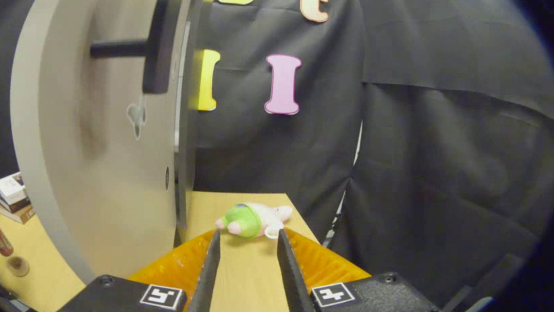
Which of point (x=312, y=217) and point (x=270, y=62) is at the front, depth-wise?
point (x=270, y=62)
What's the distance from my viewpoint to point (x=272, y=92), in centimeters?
91.6 cm
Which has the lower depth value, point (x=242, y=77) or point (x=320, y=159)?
point (x=242, y=77)
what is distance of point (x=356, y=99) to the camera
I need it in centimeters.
102.2 cm
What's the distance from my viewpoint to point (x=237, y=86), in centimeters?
86.2 cm
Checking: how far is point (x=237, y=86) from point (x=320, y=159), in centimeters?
56.6 cm
